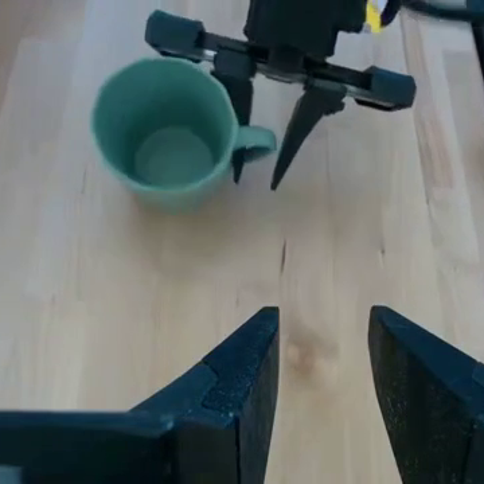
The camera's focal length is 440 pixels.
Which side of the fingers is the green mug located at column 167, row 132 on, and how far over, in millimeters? Close to 107 millimeters to the left.
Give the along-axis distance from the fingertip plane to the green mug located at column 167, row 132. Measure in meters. About 0.278 meters along the axis.
